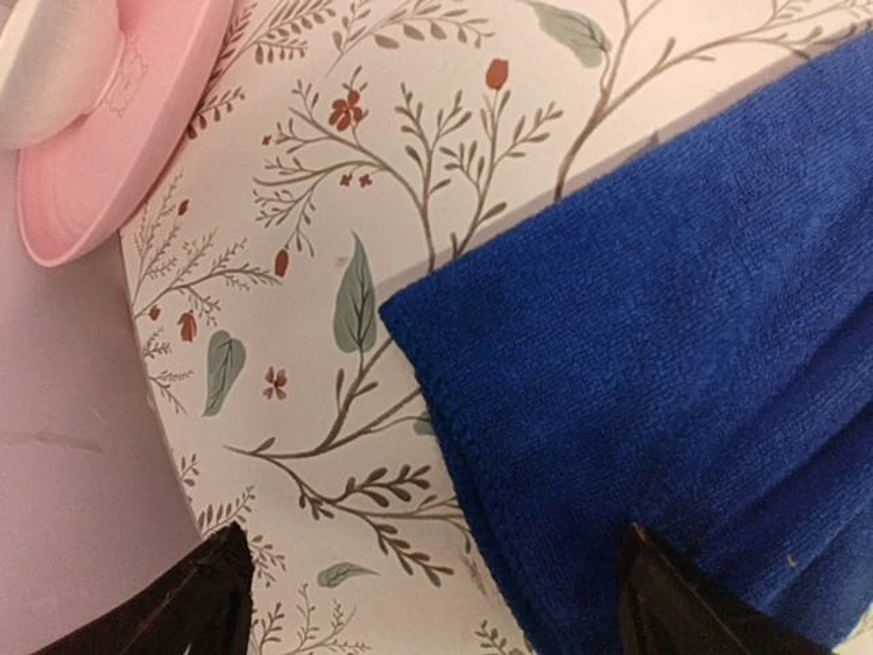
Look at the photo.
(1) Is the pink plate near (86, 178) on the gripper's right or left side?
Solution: Left
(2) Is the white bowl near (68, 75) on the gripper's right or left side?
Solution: Left
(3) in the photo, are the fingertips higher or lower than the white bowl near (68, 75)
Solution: Lower
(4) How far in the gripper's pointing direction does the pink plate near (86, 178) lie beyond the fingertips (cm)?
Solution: 14.5 centimeters
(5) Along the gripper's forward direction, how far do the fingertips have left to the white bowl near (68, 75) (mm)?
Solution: 125 millimeters
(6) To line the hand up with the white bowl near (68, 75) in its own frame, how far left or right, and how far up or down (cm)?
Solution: 17.4 centimeters to the left / 12.7 centimeters up
